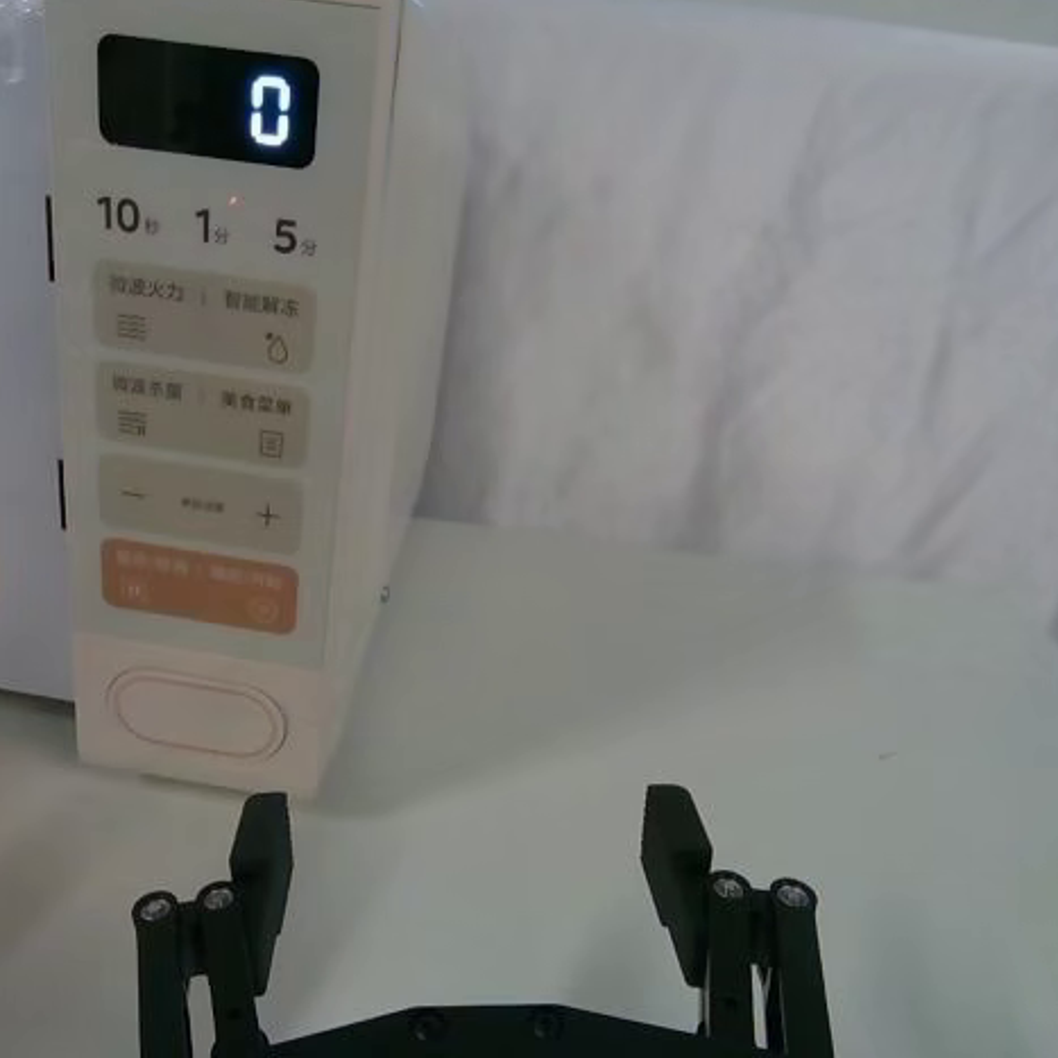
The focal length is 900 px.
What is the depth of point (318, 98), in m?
0.20
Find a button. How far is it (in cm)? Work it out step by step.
Location: (191, 717)
Endpoints: (108, 700), (285, 730)
Span in the image = sqrt((285 - 108)^2 + (730 - 700)^2) = 180 px
True span: about 5.7 cm
Depth = focal length * true span / span in the image = 900 * 5.7 / 180 = 28.5 cm
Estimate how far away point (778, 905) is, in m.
0.14
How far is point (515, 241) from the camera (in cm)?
54.5
